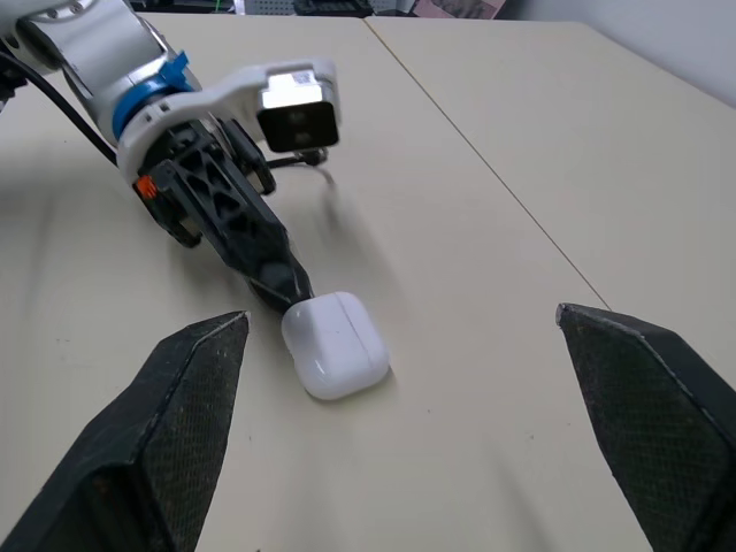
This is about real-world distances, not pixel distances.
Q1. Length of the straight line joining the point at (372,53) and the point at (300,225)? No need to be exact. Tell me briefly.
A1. approx 33 centimetres

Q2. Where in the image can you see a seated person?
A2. This photo doesn't show any seated person.

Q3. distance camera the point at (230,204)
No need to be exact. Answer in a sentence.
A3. I'd estimate 20 centimetres.

